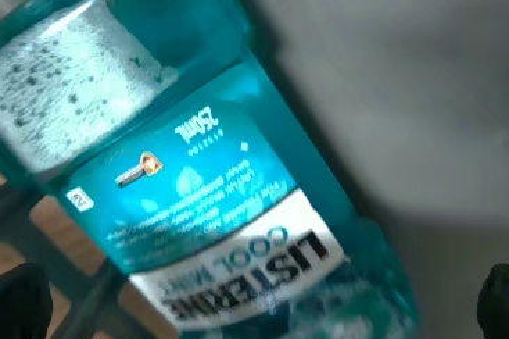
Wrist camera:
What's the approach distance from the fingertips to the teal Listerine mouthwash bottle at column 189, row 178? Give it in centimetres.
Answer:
Still 2.5 cm.
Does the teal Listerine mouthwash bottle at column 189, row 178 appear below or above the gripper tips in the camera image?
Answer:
In the camera image, the teal Listerine mouthwash bottle at column 189, row 178 is above the gripper tips.
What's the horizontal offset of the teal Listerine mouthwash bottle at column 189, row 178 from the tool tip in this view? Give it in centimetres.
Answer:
Something like 1.7 cm left.
